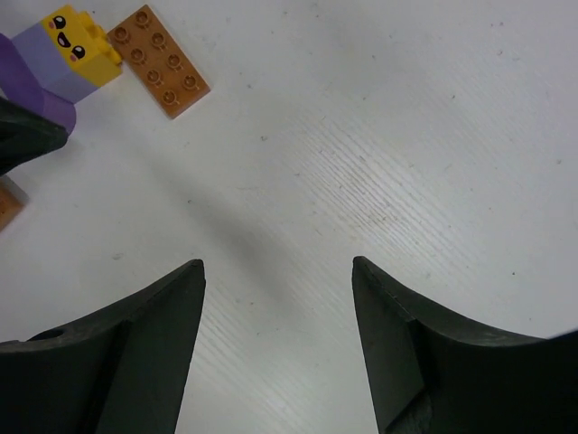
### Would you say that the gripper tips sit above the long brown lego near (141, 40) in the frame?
no

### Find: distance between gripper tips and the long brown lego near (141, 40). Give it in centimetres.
17.1 centimetres

